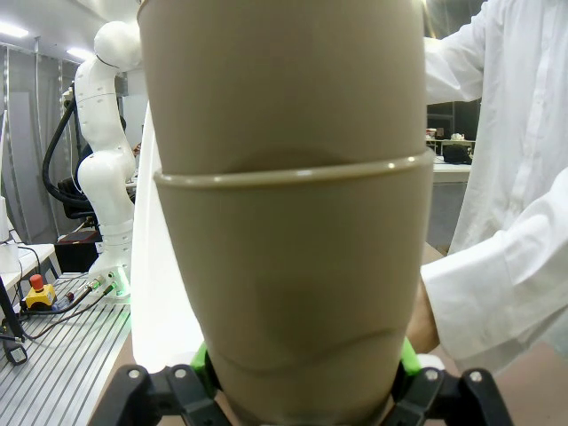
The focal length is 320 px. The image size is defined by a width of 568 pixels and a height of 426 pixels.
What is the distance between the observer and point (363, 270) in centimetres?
6.7

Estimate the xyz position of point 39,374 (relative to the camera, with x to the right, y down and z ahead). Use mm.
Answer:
(-521, 324, 474)

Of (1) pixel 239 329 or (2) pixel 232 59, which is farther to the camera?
(1) pixel 239 329

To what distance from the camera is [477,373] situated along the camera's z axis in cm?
8.1

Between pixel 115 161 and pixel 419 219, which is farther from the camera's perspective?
pixel 115 161

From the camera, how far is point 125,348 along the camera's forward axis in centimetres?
39.9

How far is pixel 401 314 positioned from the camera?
0.079 meters

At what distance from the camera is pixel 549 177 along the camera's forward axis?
0.337 m

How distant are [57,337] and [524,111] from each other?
1.064 meters

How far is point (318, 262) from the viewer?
0.064 m

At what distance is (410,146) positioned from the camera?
6.3 cm

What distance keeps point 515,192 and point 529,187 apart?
0.108 ft

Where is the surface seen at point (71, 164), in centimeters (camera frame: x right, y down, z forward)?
(-337.3, -92.3, 419.7)

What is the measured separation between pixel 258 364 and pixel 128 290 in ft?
2.718

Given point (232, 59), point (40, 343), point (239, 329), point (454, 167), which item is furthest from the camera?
point (454, 167)

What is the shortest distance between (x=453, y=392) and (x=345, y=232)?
0.069m

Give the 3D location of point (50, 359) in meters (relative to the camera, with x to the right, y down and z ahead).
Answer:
(-0.523, 0.306, 0.524)

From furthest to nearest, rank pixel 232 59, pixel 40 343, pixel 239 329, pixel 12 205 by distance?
pixel 12 205 > pixel 40 343 > pixel 239 329 > pixel 232 59

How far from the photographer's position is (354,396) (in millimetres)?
82

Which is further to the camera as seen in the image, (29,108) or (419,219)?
(29,108)

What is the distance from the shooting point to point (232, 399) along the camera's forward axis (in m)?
0.095

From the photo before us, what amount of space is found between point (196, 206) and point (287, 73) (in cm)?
3.2
